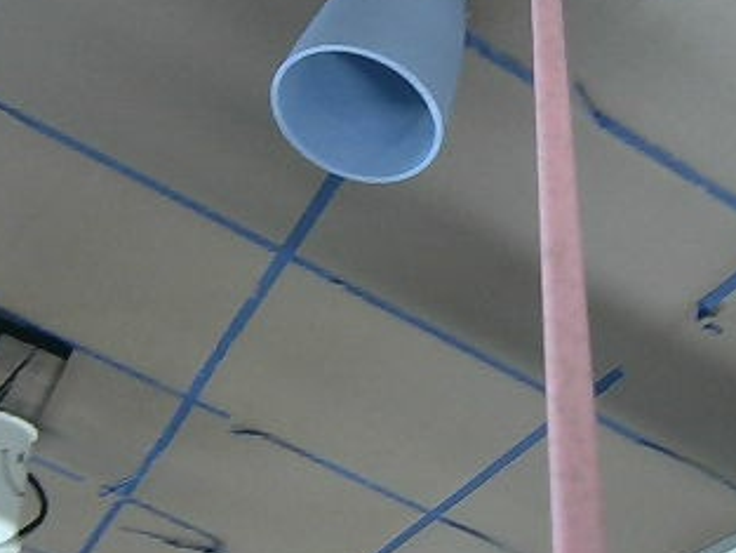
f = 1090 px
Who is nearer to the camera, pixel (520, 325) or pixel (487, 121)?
Pixel (487, 121).

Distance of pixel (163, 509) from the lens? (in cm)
112.6 centimetres.

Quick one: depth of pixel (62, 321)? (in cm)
90.3 centimetres.

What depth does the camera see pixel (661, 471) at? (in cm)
82.4 centimetres.

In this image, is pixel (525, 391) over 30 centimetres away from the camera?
Yes.

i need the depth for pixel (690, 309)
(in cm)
67.8 centimetres.

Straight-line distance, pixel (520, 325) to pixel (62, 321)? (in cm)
38.1 centimetres.

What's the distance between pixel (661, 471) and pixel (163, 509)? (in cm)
53.1 centimetres.

